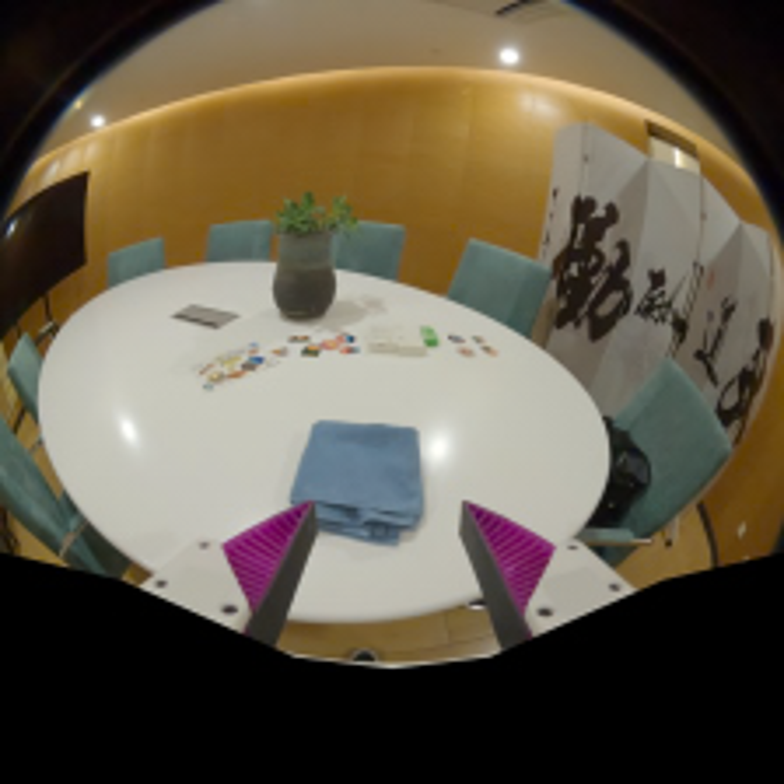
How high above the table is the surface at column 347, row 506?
Its height is 0.027 m.
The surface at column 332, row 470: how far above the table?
Its height is 0.036 m.
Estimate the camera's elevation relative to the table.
The camera is at 0.401 m.
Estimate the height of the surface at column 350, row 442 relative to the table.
Its height is 0.043 m.
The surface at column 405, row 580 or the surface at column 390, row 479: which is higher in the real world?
It's the surface at column 390, row 479.
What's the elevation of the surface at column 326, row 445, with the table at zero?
It's 0.039 m up.
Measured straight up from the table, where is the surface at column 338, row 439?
Its height is 0.042 m.
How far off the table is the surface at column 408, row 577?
Its height is 0.000 m.
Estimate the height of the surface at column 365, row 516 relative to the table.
Its height is 0.031 m.
